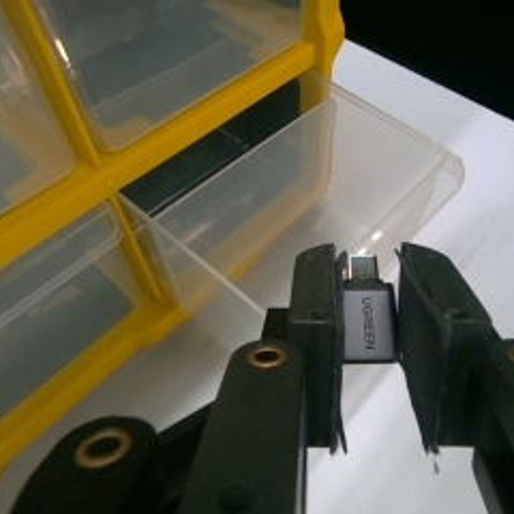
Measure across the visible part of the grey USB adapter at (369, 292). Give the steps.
Physical size: about 2.2 cm
Edge pixels: (369, 255), (369, 360)
Size in the image = 360 - 255 = 105 px
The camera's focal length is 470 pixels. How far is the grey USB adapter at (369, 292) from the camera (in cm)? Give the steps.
Depth = focal length * physical size / size in the image = 470 * 2.2 / 105 = 9.8 cm
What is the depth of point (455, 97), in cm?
40.4
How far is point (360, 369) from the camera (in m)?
0.257
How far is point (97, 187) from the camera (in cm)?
17.1
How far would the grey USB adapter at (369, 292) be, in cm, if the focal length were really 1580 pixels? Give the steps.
Depth = focal length * physical size / size in the image = 1580 * 2.2 / 105 = 33.1 cm
